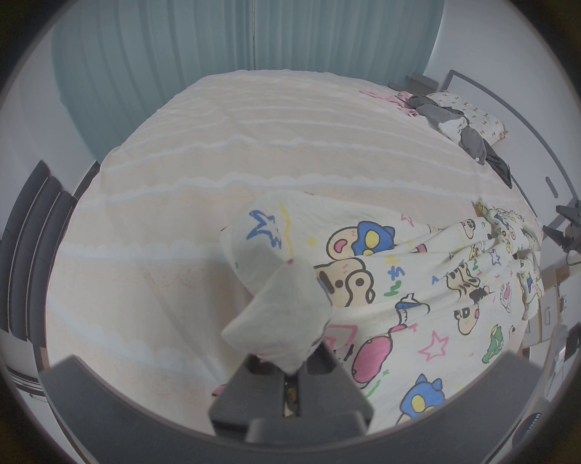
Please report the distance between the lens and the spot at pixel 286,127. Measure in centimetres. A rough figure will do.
Depth: 21 cm.
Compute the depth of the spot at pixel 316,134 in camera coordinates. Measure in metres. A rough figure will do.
That's 0.20 m.
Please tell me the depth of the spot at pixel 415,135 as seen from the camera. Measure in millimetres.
Close to 268 mm.
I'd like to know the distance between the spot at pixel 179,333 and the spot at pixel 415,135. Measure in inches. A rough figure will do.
That's roughly 20 in.
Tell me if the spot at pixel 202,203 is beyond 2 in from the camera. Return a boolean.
true
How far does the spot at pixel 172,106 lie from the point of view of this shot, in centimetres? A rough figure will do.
Its depth is about 32 cm.
